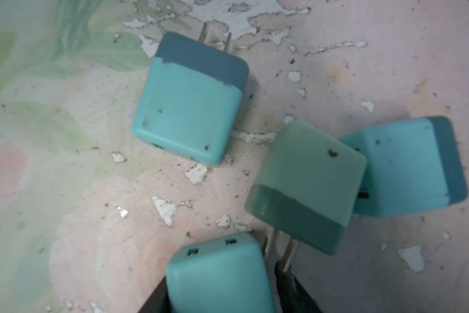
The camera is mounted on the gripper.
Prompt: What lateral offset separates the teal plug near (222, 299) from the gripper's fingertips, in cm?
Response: Left by 0.1 cm

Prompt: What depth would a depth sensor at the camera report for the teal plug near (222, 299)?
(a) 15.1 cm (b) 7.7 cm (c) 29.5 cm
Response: (b)

